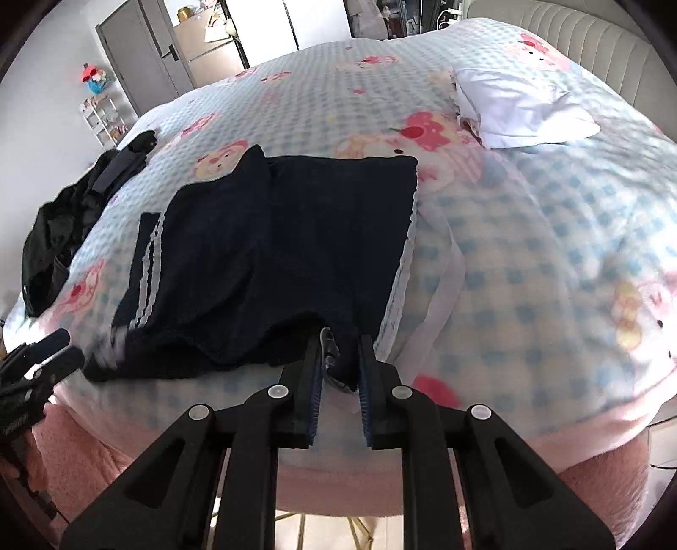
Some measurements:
In the real scene, the checked cartoon blanket at column 529, row 275 and point column 481, row 420 are separated by 13.8 cm, point to point.
In the real scene, point column 330, row 104 and point column 432, row 108 are separated by 19.2 cm, point to point.
In the real scene, point column 436, row 284 and point column 388, row 223 are separated by 6.7 cm, point to point.
In the real scene, point column 502, row 322 and point column 485, row 128 are separated by 23.9 cm, point to point.
